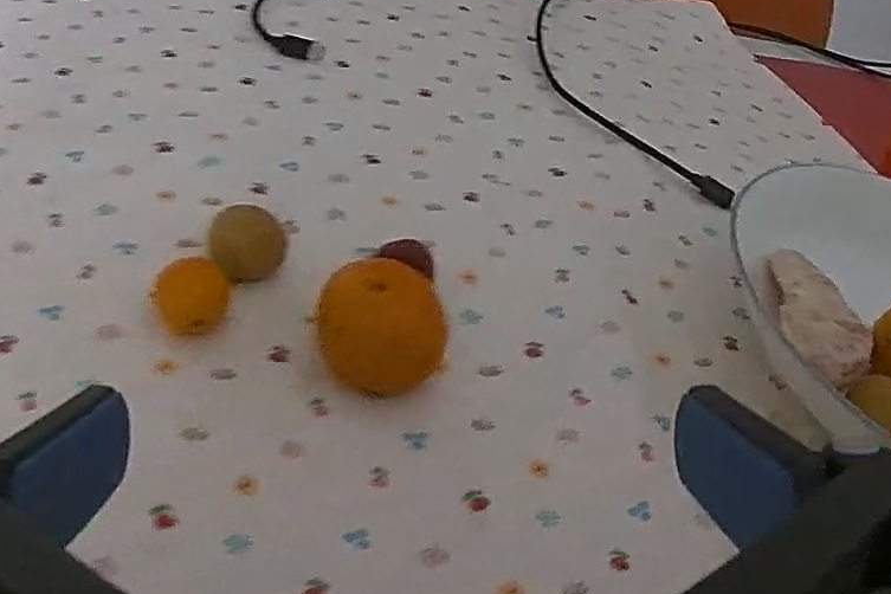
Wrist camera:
In camera coordinates, the orange at [379, 312] has a depth of 25.3 centimeters.
The orange at [379, 312] is approximately 3.8 centimeters in width.
